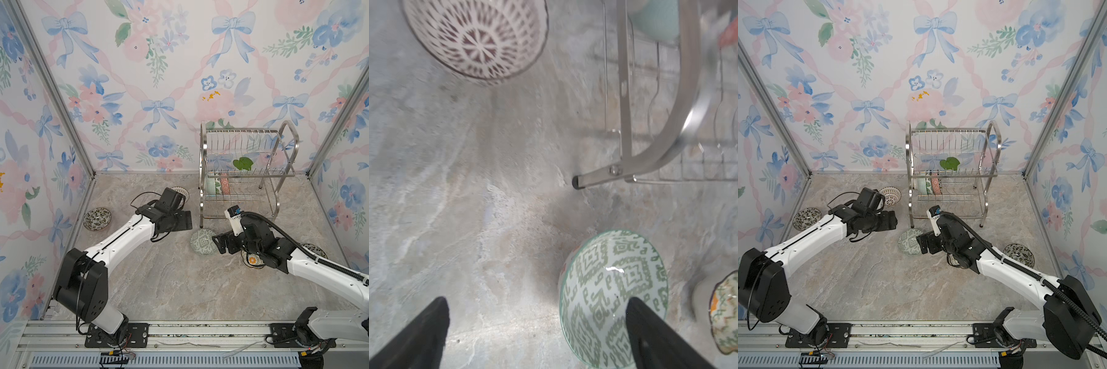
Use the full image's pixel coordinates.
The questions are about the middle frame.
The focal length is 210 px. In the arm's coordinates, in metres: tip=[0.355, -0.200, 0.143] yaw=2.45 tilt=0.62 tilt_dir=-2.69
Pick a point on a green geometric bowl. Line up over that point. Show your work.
Green geometric bowl: pixel (606, 281)
Going straight down, the gripper lands at: (503, 251)
Error right in the picture ~ 0.122 m
Error up in the picture ~ -0.038 m
Picture right, in the arm's axes = (cos(yaw), sin(yaw)) = (cos(2.45), sin(2.45)) = (-0.770, 0.638)
Picture up, in the arm's axes = (-sin(yaw), cos(yaw)) = (-0.638, -0.770)
Move = error right * picture right + error up * picture up = 0.122 * (-0.770, 0.638) + (-0.038) * (-0.638, -0.770) = (-0.070, 0.107) m
Goal = tip + move = (0.355, -0.200) + (-0.070, 0.107) = (0.285, -0.093) m
Length of the move = sqrt((-0.070)**2 + 0.107**2) = 0.128 m
Lined up already (within 0.02 m)? 0.128 >= 0.02, so no
